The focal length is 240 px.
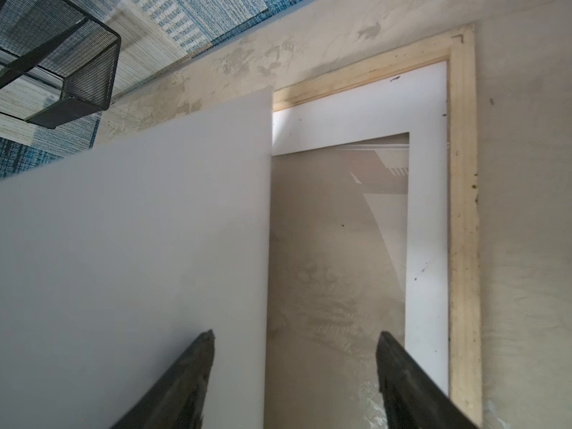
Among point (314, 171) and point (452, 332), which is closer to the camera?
point (452, 332)

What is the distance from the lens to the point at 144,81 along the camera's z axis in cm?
54.8

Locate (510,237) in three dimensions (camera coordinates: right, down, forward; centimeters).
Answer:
(14.1, 1.4, 14.6)

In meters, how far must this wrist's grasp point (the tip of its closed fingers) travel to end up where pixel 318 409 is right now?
0.138

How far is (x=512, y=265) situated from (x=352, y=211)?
108 mm

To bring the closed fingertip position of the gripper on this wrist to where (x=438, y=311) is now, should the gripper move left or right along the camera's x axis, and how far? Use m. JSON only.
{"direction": "right", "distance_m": 0.100}

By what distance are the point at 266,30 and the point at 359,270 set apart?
31.6cm

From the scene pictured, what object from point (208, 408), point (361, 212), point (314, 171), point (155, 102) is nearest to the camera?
point (208, 408)

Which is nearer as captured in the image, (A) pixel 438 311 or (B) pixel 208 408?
(B) pixel 208 408

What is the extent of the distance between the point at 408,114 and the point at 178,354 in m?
0.217

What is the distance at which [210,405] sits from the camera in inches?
4.32

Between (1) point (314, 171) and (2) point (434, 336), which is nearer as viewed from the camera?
(2) point (434, 336)

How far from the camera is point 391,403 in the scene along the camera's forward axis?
8.2 centimetres

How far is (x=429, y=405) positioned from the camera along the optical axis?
0.199 feet

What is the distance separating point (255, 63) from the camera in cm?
32.4

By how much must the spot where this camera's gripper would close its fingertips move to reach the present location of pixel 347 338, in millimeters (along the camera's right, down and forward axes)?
(46, 42, 95)

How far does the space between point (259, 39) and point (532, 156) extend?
327 mm

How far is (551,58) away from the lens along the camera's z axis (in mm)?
149

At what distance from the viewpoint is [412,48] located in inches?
7.47

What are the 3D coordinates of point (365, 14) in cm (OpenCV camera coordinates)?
(8.0, -19.0, 23.9)

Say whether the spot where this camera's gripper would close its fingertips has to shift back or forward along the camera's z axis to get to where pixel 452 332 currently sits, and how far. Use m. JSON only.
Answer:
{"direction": "forward", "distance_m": 0.048}

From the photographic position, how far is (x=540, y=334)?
0.428 ft

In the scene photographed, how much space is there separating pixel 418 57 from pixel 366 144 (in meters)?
0.074

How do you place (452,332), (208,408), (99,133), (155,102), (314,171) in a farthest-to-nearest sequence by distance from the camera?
(99,133) > (155,102) > (314,171) > (452,332) > (208,408)

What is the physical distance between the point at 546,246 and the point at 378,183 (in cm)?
10.7

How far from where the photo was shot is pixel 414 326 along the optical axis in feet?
0.538

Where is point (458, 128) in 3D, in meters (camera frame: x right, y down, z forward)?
(0.117, -0.054, 0.158)
